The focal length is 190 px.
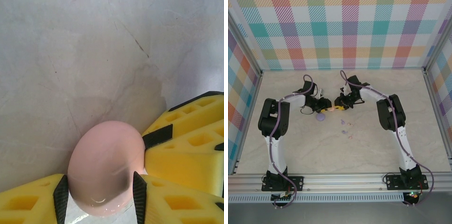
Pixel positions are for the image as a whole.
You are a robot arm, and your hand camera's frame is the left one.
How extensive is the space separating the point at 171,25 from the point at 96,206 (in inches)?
4.89

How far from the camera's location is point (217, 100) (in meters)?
0.122

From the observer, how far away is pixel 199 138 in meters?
0.098

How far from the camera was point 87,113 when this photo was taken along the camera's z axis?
0.097 m

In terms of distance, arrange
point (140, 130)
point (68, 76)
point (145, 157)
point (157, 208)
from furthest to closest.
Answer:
point (140, 130)
point (145, 157)
point (68, 76)
point (157, 208)

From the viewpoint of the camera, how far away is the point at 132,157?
9.4cm

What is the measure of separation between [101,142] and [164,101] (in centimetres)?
7.9

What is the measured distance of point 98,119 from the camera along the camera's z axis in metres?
0.103

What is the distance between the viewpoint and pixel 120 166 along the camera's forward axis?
3.49 inches

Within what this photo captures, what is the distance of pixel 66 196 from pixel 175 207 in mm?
48

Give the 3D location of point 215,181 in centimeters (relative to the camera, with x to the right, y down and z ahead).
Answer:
(4.4, 3.0, 8.2)

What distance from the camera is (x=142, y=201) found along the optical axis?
0.249 ft

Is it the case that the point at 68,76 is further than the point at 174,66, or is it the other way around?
the point at 174,66

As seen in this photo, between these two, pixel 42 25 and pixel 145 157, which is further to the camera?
pixel 145 157

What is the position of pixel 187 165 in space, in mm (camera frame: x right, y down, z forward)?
(35, 25, 88)

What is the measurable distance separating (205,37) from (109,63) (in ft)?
0.393

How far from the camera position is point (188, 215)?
5.7 cm
